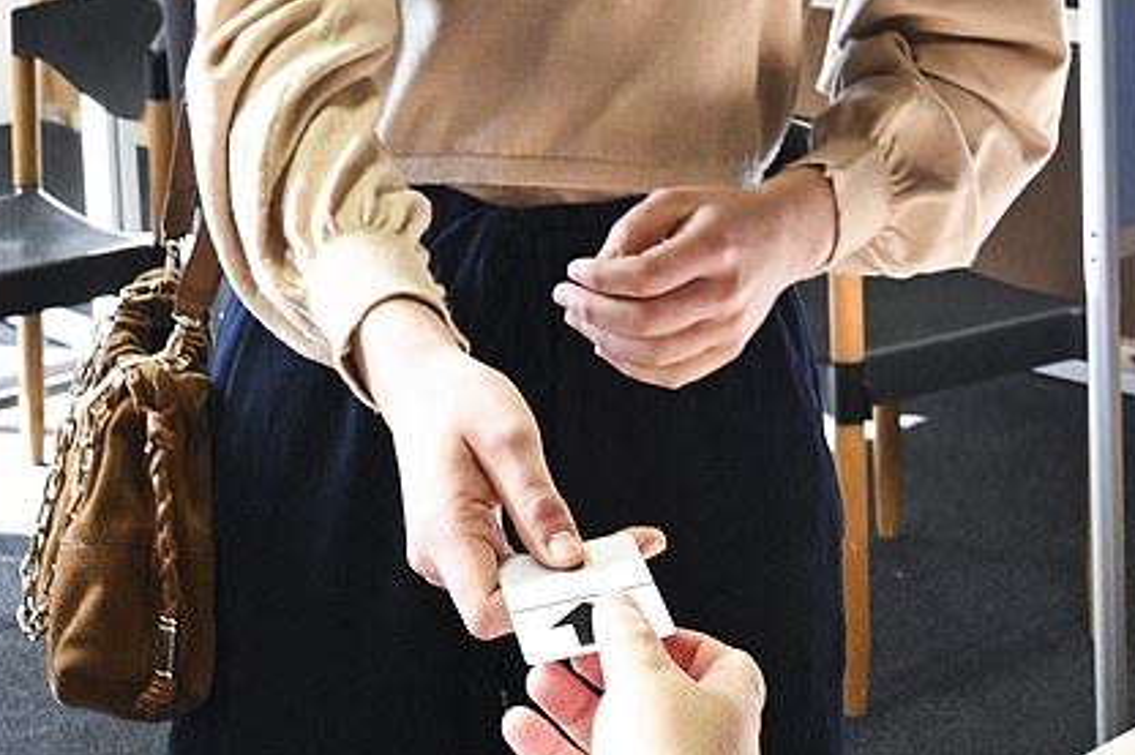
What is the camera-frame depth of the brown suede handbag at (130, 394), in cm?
148.9
